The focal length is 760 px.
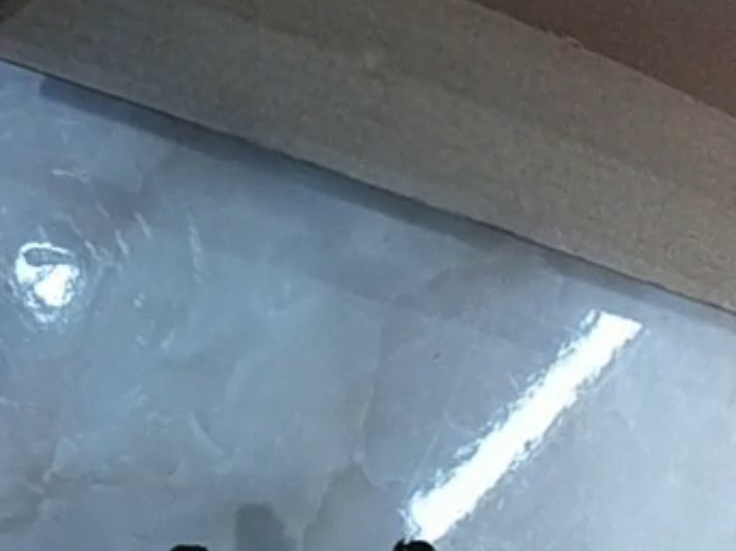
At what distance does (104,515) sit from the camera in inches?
4.78

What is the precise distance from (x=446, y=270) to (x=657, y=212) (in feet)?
0.13

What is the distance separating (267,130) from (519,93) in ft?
0.15

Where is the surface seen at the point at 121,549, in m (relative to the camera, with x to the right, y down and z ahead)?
(-0.041, 0.048, 0.121)

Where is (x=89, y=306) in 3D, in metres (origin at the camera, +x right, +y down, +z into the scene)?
(-0.047, 0.006, 0.123)

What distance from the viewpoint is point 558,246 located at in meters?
0.13

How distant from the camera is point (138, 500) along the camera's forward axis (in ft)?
0.40

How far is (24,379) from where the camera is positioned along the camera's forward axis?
12.0 cm

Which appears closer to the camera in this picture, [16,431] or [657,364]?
[16,431]

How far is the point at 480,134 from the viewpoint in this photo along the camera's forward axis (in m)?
0.13

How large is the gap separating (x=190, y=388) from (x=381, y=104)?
0.189 feet

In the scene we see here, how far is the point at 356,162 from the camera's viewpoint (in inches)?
4.84

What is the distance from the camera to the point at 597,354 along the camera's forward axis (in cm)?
13.8

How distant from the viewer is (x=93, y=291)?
0.12 meters

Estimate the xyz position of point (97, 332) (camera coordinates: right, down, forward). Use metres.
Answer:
(-0.045, 0.010, 0.123)

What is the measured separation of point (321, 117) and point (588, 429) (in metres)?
0.07

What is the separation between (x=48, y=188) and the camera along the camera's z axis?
0.403 feet

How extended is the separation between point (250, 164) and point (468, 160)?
0.04m

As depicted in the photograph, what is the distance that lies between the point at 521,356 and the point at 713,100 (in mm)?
61
